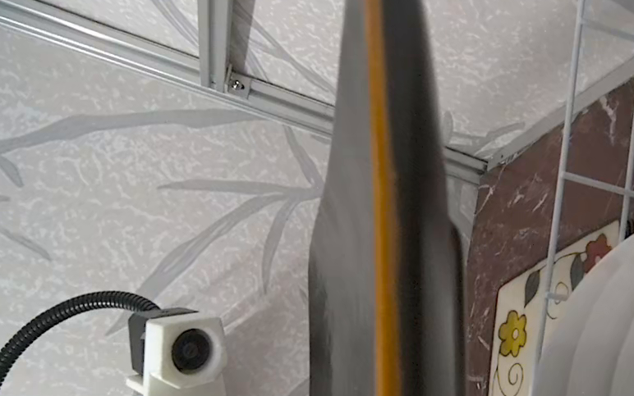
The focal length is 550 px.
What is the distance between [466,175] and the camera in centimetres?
85.2

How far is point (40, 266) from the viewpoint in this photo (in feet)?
2.479

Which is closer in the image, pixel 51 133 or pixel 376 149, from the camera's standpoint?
pixel 376 149

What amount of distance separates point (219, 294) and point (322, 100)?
0.957 feet

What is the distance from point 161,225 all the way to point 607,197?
0.558m

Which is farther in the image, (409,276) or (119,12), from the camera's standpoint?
(119,12)

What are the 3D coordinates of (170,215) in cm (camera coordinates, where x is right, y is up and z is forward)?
(-18.5, -3.0, 79.5)

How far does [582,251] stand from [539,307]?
0.081 m

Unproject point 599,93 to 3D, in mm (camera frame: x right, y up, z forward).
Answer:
(300, 104, 571)

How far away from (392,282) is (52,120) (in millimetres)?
810

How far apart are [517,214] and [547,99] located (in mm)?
133

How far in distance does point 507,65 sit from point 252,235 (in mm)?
397

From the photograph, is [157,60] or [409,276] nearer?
[409,276]

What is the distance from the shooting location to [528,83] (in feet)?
2.138

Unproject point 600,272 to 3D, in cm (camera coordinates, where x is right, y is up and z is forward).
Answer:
(11.7, -2.8, 21.2)

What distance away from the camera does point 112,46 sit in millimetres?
810

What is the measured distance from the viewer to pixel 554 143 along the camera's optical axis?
24.55 inches

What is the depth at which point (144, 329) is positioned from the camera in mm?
282

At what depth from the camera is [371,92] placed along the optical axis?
0.072 metres

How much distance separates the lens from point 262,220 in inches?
32.05

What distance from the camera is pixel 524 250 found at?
627mm
